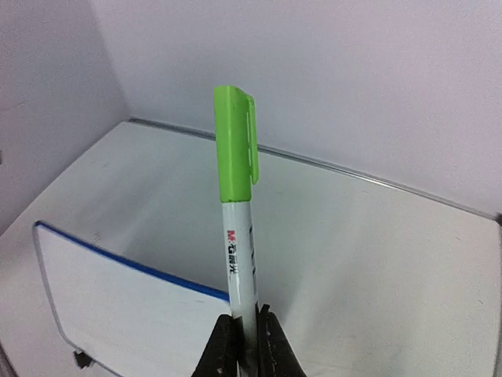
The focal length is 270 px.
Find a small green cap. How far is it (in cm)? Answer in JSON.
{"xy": [234, 106], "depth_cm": 9.0}
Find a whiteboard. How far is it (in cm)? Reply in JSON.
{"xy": [379, 275], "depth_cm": 37.3}
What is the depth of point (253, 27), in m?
0.45
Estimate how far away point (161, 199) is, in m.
0.56
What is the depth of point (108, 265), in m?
0.23
